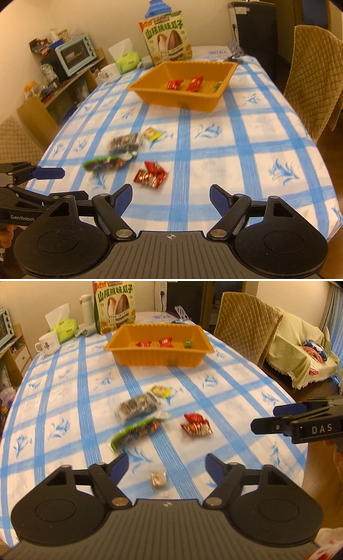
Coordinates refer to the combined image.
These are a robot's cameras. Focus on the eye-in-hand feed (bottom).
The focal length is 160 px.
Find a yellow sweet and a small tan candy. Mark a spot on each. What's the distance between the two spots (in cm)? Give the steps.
Yellow sweet: at (161, 391), depth ~ 32.8 cm
Small tan candy: at (159, 479), depth ~ 21.0 cm
Offset in the image plane ~ 14.0 cm
Depth offset = 32.8 - 21.0 = 11.8 cm
Distance = sqrt(offset in the image plane**2 + depth offset**2) = sqrt(14.0**2 + 11.8**2) = 18.3 cm
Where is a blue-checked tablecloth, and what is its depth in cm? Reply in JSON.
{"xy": [225, 384], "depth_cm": 37.1}
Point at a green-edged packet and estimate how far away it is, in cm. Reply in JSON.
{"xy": [134, 432], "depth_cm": 24.3}
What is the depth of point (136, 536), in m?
0.041
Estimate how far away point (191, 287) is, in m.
0.866
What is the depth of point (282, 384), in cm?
159.3
